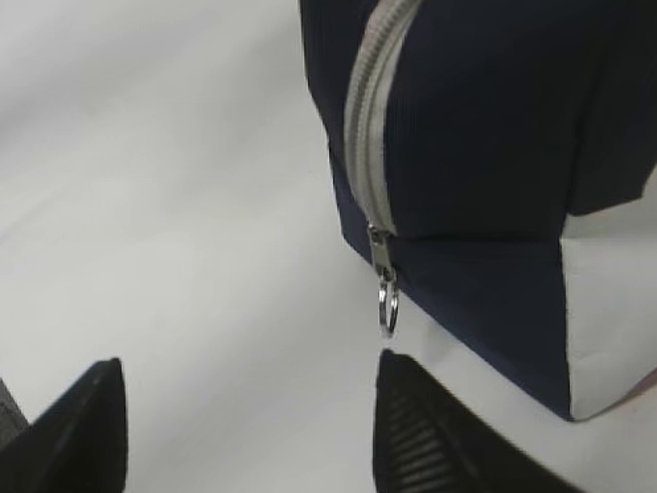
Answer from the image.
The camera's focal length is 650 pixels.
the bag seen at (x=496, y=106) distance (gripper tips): 9.6 cm
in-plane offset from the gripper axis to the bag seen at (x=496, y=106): right 6.2 cm and up 4.2 cm
